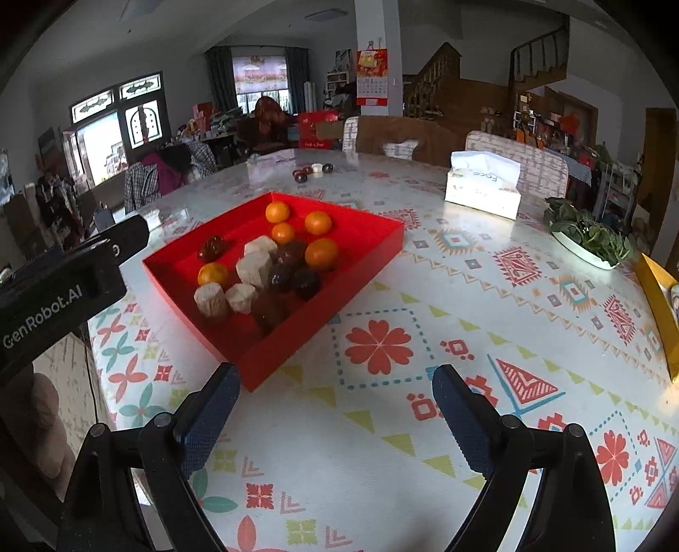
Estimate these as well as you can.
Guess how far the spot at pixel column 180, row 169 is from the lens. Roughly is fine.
92 centimeters
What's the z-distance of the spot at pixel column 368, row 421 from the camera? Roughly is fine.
15 centimeters
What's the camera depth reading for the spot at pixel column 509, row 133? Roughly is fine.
181 centimeters
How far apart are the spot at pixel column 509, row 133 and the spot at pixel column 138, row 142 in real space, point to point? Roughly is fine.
581 centimeters
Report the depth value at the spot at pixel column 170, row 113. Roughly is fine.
338 centimeters
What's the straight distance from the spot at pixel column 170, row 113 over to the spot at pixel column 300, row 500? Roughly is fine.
582 centimeters
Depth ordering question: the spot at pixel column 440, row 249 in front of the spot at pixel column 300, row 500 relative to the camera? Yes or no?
no
